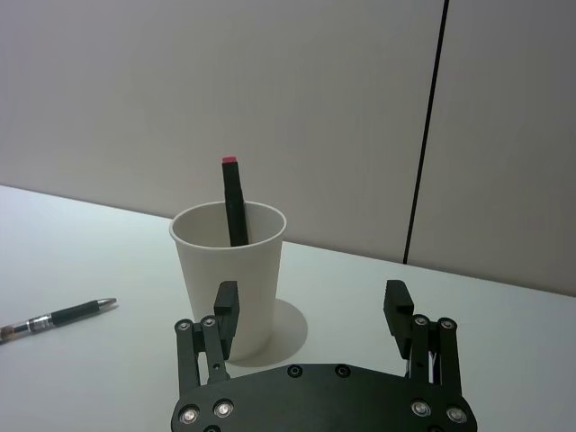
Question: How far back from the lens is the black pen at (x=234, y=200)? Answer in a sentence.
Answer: It's roughly 296 mm from the lens.

